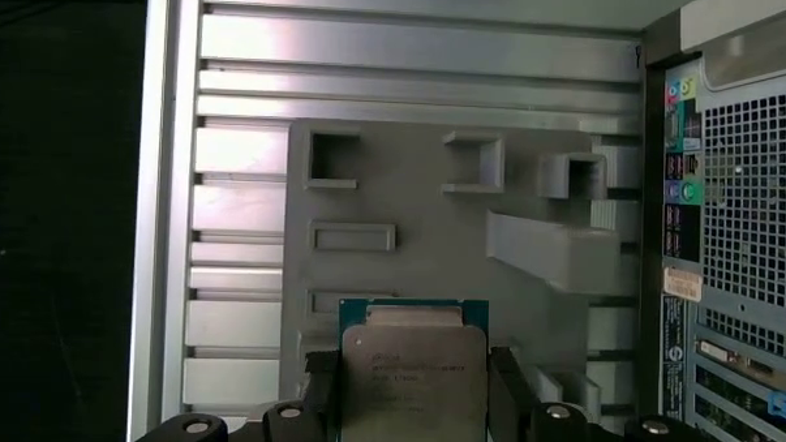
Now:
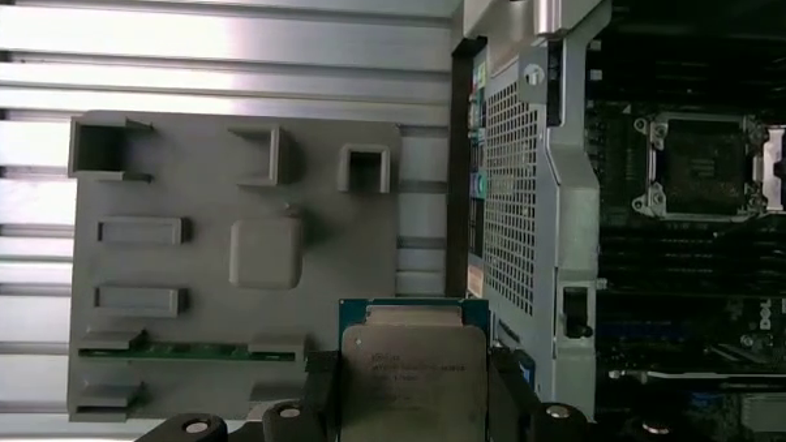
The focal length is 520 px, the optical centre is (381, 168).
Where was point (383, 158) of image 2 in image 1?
[600, 166]
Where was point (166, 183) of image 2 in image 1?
[374, 190]
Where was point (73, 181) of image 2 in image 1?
[282, 188]
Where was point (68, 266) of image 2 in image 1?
[277, 272]
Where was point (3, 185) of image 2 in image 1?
[210, 192]
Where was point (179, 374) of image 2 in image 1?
hidden
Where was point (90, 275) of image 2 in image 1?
[300, 281]
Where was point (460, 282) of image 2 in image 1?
[656, 284]
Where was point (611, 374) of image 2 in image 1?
out of view
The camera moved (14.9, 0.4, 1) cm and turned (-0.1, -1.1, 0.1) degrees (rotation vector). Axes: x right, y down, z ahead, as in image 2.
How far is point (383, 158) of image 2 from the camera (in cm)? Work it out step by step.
In image 1: (600, 166)
Lens distortion: small
With the camera's turn undone = (600, 166) rotated by (0.1, 1.1, -0.1) degrees = (612, 165)
Disparity in x = 612 - 383 = 229 px
Pixels from centre = 612 - 381 = 231 px
Depth = (focal length * move right - pixels from centre * move ahead) / disparity = (520 * 14.9 - 231 * 1) / 229 = (7748 - 231) / 229 = 7517 / 229 = 32.8 cm
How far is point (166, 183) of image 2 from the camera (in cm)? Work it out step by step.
In image 1: (374, 190)
Lens distortion: small
With the camera's turn undone = (374, 190) rotated by (0.1, 1.1, -0.1) degrees = (384, 189)
Disparity in x = 384 - 166 = 218 px
Pixels from centre = 384 - 381 = 3 px
Depth = (focal length * move right - pixels from centre * move ahead) / disparity = (520 * 14.9 - 3 * 1) / 218 = (7748 - 3) / 218 = 7745 / 218 = 35.5 cm
